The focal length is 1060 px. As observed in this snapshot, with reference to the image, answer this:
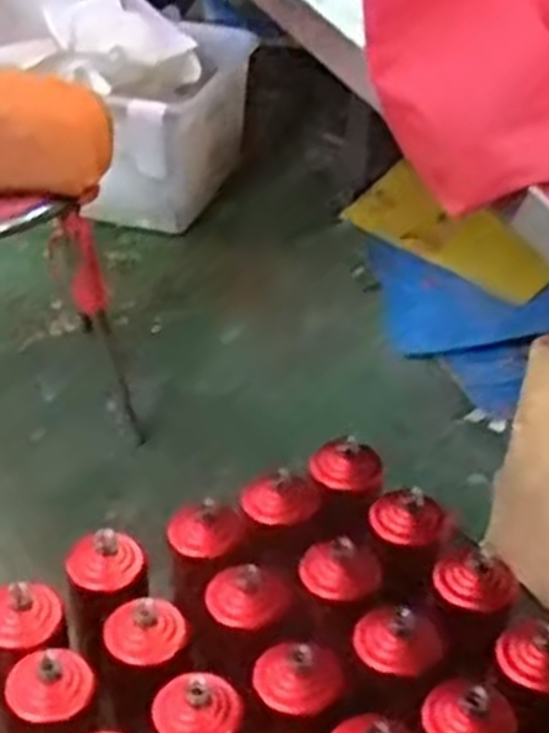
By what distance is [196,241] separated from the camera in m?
2.284

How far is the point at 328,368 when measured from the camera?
6.952ft

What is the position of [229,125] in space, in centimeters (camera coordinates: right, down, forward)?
(-9.6, -48.6, 224.0)

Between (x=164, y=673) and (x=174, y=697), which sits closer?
(x=174, y=697)

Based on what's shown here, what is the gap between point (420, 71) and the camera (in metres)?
0.804

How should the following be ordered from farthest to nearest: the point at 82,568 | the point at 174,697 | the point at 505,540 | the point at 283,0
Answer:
the point at 505,540 > the point at 283,0 > the point at 82,568 > the point at 174,697

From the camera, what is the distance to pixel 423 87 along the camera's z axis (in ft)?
2.666

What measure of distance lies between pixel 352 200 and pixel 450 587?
3.982 feet

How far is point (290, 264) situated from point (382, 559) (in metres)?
1.144

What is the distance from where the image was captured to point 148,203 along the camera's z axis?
2.065 meters

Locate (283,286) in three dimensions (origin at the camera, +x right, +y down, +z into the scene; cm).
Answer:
(1.6, -15.7, 218.7)

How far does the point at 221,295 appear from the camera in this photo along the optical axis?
225.8 cm

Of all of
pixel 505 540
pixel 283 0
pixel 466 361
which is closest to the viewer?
pixel 283 0

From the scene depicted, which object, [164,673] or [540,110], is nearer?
[540,110]

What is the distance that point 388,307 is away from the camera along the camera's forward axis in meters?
2.047

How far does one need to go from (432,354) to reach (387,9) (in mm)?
1227

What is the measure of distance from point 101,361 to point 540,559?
3.388ft

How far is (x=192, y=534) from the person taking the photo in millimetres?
1126

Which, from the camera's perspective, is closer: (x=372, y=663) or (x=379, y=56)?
(x=379, y=56)

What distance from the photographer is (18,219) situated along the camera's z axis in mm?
1432

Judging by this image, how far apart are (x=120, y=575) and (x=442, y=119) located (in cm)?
54.5

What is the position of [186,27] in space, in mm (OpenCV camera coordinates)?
(-187, -699, 2302)

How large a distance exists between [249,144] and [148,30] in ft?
1.016
